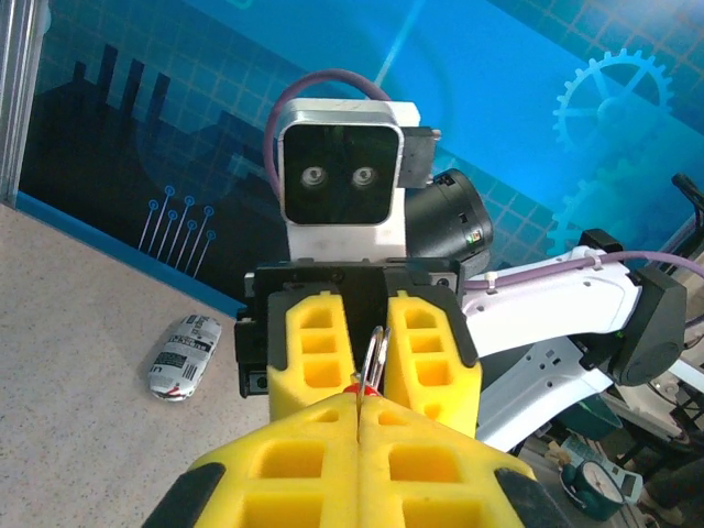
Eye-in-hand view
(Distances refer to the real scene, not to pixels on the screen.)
A straight line from the spot at pixel x=563, y=298 to the spot at pixel x=239, y=287 would be fifty-nine centimetres long.
The spot at pixel x=563, y=298 has a depth from the camera of thirty-two centimetres.
The segment joining the spot at pixel x=33, y=96 and the spot at pixel x=465, y=37 has a length of sixty-seven centimetres.
The distance from the camera to the spot at pixel x=465, y=37 comes out to fifty-eight centimetres.
The vector from the spot at pixel x=26, y=292 to the spot at pixel x=389, y=162 has a length of sixty-two centimetres.
The spot at pixel x=287, y=426 and the spot at pixel x=239, y=287 differ in depth, and the closer of them is the spot at pixel x=287, y=426.
The distance between the lens and the spot at pixel x=26, y=292 is fifty-seven centimetres.
